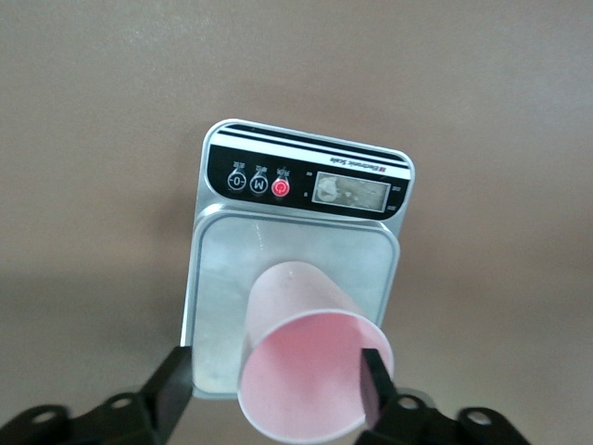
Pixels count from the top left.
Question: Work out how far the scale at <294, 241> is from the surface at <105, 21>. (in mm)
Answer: Around 175 millimeters.

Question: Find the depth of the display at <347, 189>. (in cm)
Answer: 25.1 centimeters from the camera.

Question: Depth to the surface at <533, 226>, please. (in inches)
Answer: I'd say 12.5 inches.

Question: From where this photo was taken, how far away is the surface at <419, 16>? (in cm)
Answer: It's about 24.3 centimeters away.

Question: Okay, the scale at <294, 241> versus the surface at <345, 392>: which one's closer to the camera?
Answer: The surface at <345, 392> is in front.

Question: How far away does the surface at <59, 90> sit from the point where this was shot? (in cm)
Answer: 21.6 centimeters or so.

